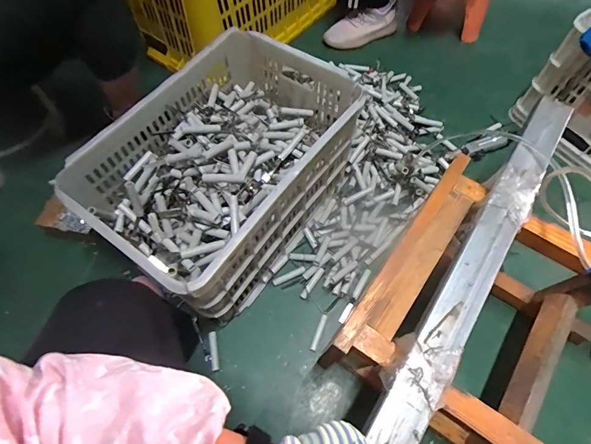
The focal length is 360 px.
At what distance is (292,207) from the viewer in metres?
0.722

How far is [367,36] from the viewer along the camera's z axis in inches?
48.94

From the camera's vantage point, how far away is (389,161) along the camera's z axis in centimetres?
91.1

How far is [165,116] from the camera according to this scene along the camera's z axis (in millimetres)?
777

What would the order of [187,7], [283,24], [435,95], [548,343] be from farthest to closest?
[283,24]
[435,95]
[187,7]
[548,343]

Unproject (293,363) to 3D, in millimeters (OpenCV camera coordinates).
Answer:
(-4, 294, 749)

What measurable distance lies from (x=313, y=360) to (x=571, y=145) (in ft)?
2.887

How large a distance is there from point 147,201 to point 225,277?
0.773 ft

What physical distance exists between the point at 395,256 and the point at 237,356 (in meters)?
0.422

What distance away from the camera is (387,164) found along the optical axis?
91.2cm

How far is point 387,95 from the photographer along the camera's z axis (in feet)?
3.367

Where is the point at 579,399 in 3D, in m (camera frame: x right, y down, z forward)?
(0.552, 0.344, 0.702)

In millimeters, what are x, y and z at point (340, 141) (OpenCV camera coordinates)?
(95, -169, 759)

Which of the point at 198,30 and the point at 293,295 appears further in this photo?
the point at 198,30

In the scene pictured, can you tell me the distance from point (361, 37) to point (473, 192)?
85.6cm

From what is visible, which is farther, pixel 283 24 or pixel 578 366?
pixel 283 24

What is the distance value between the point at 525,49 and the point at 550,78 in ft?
1.285

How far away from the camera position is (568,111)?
65.9 centimetres

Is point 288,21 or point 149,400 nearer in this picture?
point 149,400

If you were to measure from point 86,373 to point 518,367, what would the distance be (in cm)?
65.8

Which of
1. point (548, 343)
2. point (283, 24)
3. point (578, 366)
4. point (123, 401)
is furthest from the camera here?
point (283, 24)

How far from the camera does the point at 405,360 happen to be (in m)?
0.458

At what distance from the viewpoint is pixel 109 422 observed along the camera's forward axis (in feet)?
0.884
